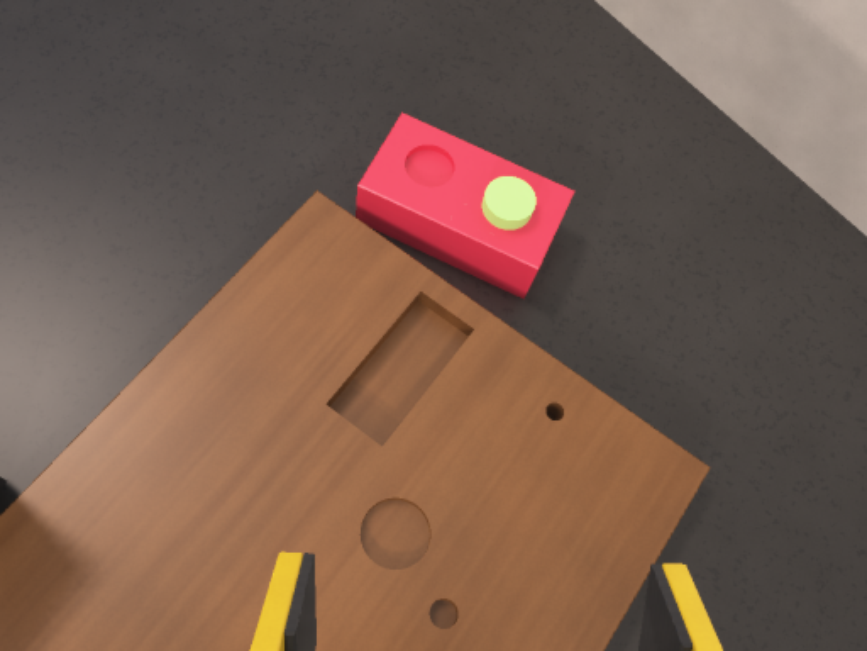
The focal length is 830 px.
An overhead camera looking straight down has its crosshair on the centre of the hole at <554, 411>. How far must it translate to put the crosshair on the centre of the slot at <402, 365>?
52 mm

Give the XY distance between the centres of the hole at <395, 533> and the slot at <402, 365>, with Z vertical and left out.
54 mm

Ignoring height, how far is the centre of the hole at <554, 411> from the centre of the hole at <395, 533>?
65 mm

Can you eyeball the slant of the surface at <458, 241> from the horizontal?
89 degrees

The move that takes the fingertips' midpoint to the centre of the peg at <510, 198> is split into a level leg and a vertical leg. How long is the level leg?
143 mm

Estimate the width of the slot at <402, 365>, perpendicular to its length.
23 mm

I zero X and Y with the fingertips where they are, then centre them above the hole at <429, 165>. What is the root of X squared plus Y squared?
155 mm

